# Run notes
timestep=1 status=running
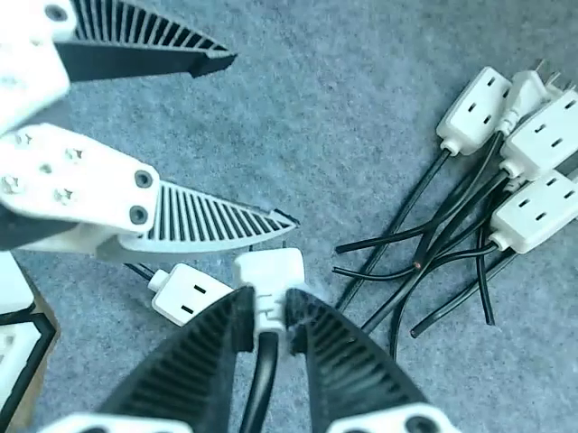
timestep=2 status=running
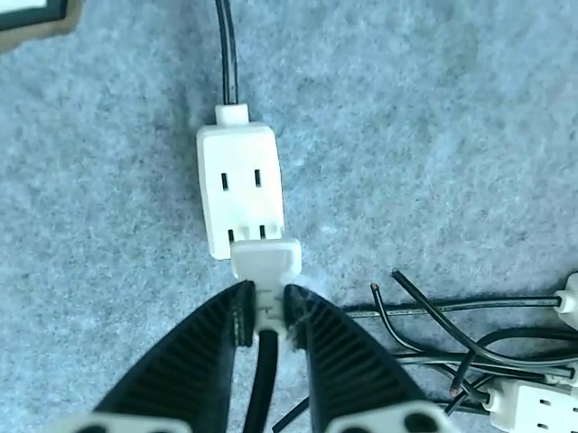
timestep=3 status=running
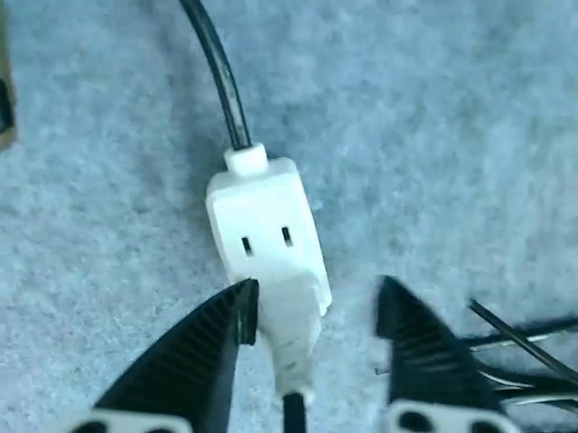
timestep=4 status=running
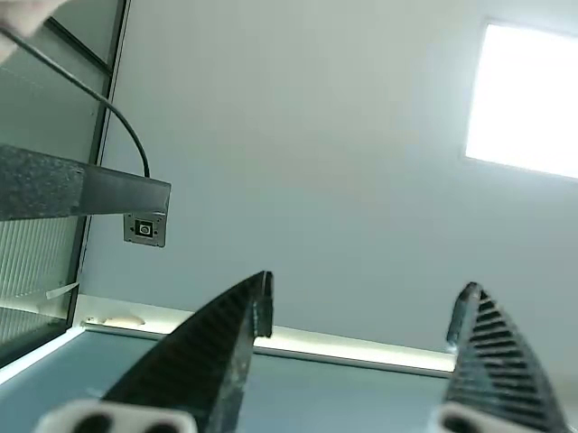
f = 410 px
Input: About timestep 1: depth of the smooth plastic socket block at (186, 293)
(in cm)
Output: 21.4 centimetres.
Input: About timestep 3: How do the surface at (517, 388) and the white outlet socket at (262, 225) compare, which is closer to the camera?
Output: The white outlet socket at (262, 225), by the look of it.
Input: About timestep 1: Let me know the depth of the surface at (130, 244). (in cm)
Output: Approximately 12.2 centimetres.
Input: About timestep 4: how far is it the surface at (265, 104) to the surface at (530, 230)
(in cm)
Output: Straight line: 121.8 centimetres.
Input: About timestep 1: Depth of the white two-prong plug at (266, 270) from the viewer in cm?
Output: The camera is 12.8 centimetres from the white two-prong plug at (266, 270).
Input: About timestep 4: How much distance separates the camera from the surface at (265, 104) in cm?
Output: Roughly 168.4 centimetres.
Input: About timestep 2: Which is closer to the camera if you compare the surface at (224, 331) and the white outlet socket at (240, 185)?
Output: The surface at (224, 331) is nearer the lens.
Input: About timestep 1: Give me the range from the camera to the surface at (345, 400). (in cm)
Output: Depth: 8.3 centimetres.
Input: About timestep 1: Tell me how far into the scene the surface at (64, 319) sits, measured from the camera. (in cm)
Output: I'd estimate 22.3 centimetres.
